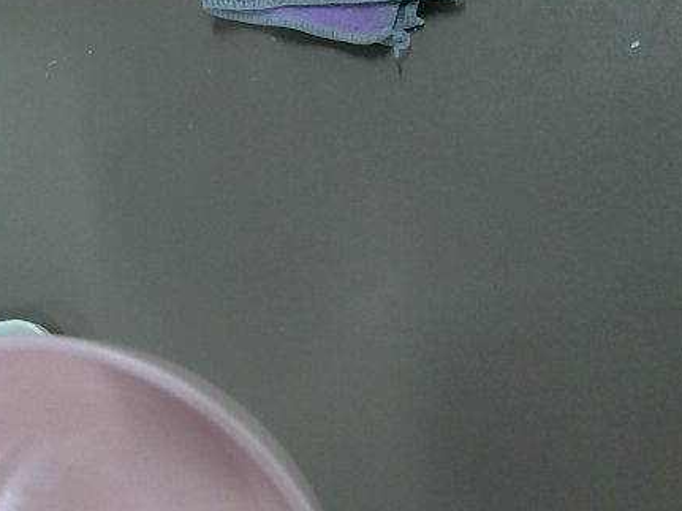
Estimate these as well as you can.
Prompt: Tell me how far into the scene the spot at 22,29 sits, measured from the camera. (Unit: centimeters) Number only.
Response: 44.1

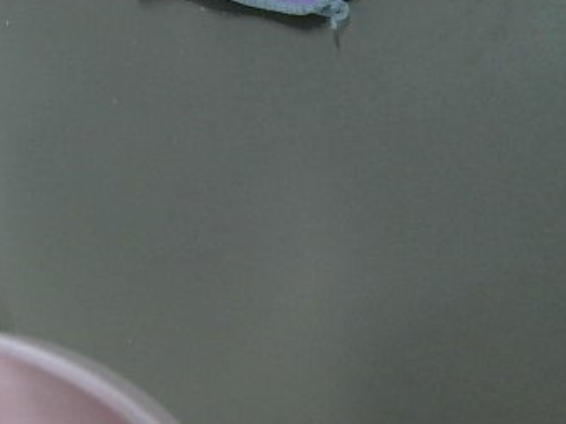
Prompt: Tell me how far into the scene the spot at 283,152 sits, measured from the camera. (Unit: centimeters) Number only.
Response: 37.0

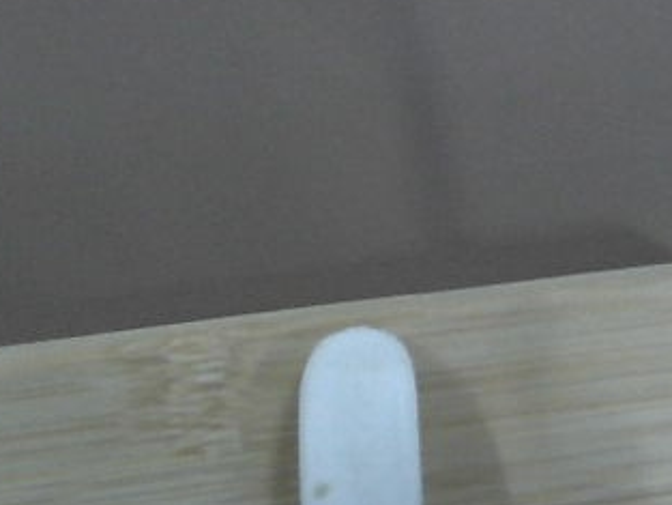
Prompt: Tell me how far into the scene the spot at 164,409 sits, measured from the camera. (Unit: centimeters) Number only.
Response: 15.8

